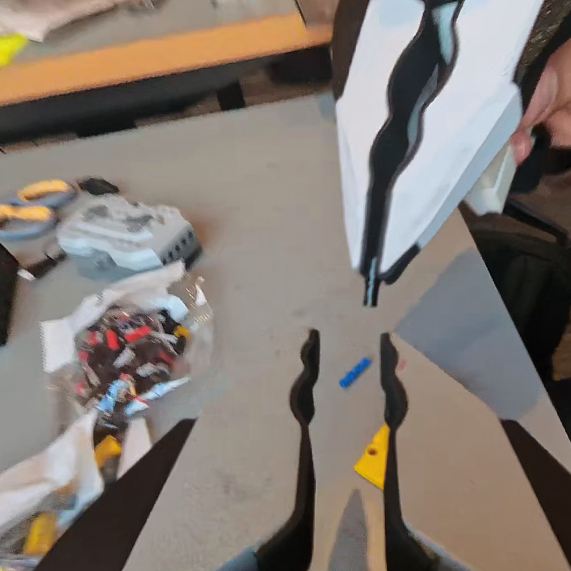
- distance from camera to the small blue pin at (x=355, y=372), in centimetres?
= 24.8
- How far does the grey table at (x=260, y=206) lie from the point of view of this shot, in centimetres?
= 41.4
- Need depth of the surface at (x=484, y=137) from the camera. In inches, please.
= 5.2
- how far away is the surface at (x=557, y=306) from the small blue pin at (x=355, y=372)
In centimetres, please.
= 58.7
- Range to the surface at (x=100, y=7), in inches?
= 23.7
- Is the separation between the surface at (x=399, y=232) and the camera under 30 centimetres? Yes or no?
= Yes.
